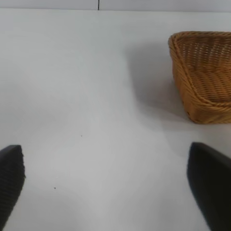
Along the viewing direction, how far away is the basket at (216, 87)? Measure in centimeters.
50.3 cm or so.
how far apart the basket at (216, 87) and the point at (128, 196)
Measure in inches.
~11.3 in
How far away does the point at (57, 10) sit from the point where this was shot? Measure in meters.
Estimated at 0.655 m.
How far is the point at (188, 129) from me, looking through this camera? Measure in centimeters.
I'd say 45.2 cm.
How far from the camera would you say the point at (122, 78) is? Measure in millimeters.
518 mm or so.
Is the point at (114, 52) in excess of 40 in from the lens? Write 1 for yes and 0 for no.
0
